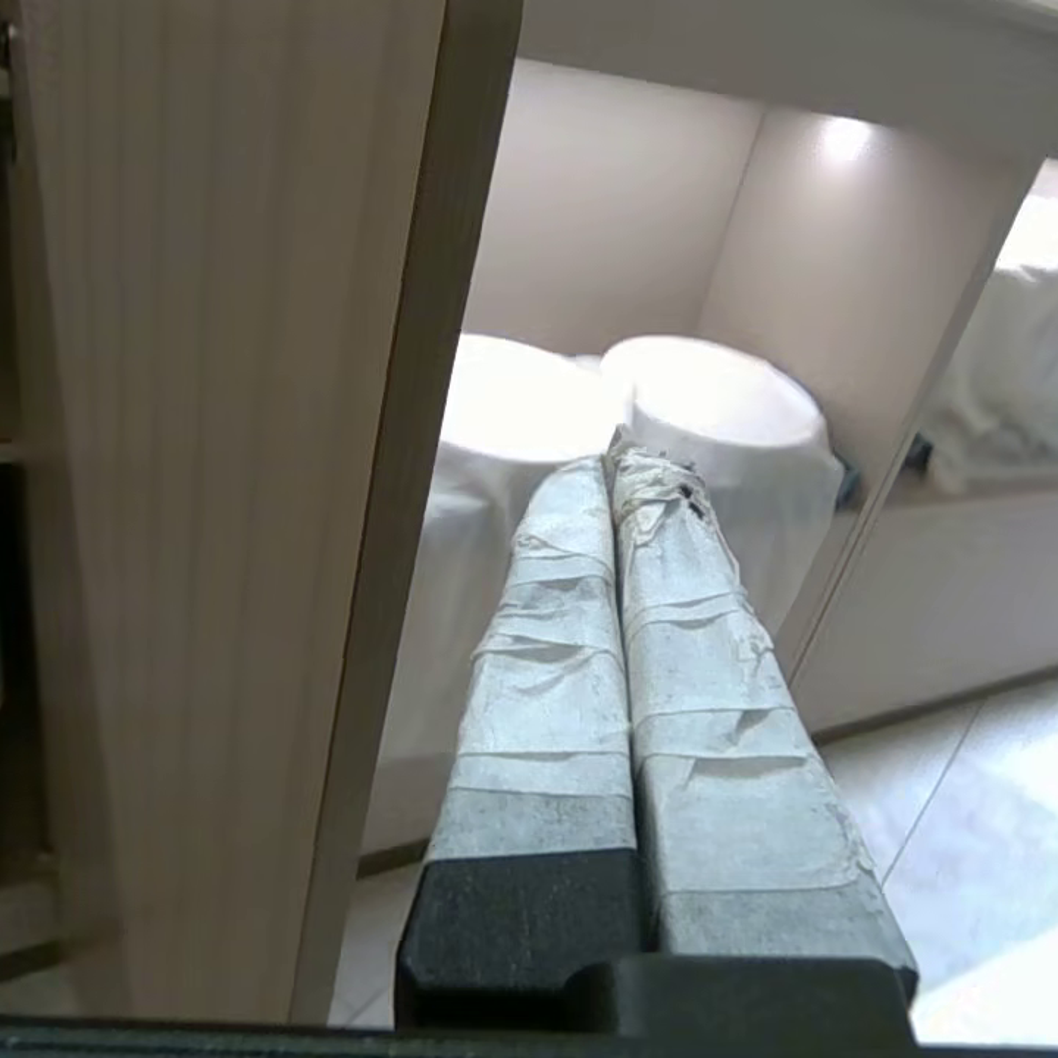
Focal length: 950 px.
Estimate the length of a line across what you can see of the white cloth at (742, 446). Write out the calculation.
Real size ≈ 30.4 cm
Edge pixels: (666, 336), (816, 553)
Size in pixels = √((816 − 666)² + (553 − 336)²) = 264 px
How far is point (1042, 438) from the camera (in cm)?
128.8
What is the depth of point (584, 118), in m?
1.019
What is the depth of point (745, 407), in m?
1.015
